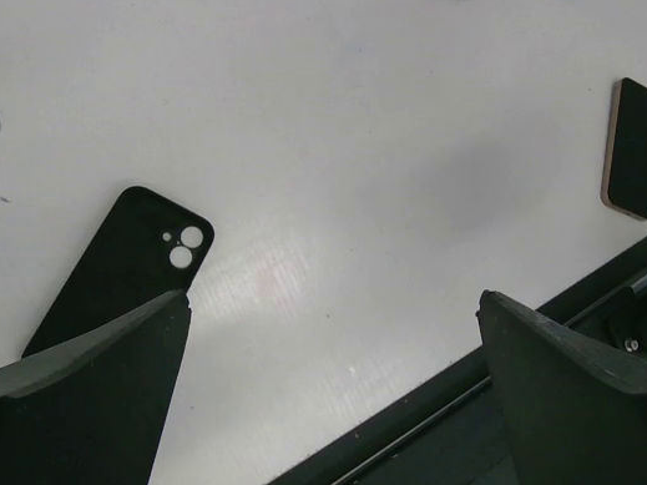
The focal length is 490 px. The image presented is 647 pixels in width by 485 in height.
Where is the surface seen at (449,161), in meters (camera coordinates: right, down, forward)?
(0.122, -0.078, 0.471)

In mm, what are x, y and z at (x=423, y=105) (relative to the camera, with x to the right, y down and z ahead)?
(97, -132, 470)

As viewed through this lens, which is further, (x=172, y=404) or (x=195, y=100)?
(x=195, y=100)

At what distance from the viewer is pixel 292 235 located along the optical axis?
40.9 cm

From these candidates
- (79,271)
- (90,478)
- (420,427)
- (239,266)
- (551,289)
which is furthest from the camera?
(551,289)

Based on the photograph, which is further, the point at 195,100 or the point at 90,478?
the point at 195,100

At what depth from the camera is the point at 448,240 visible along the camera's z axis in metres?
0.46

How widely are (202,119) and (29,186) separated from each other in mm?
134

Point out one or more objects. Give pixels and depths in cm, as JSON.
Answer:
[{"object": "black case", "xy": [124, 268], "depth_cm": 35.9}]

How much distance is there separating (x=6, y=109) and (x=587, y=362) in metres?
0.40

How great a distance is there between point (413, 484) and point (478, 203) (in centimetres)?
26.3

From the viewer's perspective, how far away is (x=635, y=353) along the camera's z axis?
51.5 centimetres

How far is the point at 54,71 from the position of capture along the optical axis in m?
0.36

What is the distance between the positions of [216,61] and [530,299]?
0.37m

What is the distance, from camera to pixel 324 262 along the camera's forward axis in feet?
1.36

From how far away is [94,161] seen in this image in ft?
1.20

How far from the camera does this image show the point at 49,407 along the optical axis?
7.9 centimetres

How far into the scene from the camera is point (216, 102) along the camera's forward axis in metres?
0.40
